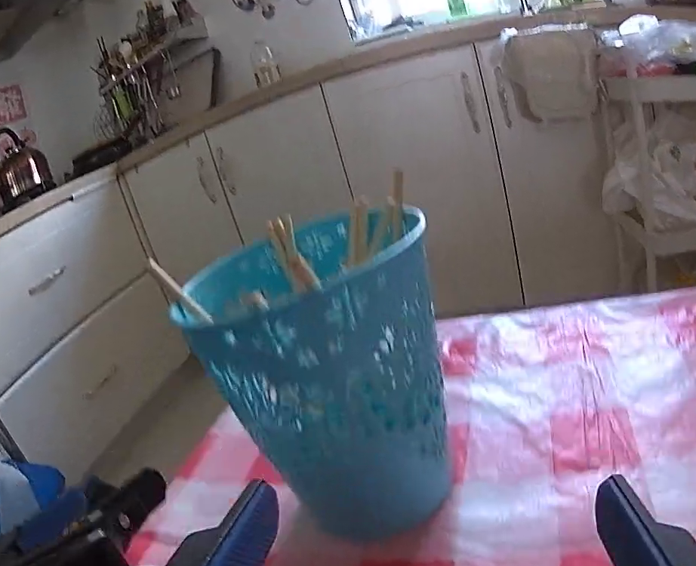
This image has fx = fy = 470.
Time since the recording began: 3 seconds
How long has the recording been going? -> It has been going for 3 seconds.
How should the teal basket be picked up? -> Grip gently and keep it upright.
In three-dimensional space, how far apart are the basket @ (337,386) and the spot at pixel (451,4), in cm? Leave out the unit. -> 157
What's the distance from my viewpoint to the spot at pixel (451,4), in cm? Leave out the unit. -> 135
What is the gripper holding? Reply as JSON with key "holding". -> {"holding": null}
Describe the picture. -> A teal cut-out plastic basket with wooden sticks in it stands on a red and white checked tablecloth in a kitchen with white cabinets.
